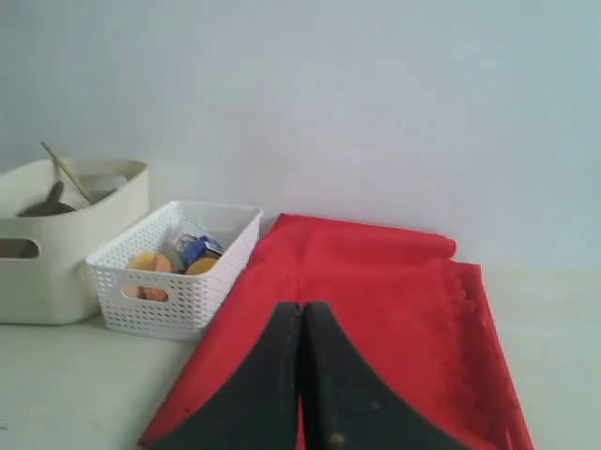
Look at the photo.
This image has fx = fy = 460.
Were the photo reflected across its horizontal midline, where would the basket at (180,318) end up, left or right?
Left.
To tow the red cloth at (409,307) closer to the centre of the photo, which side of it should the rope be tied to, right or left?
Left.
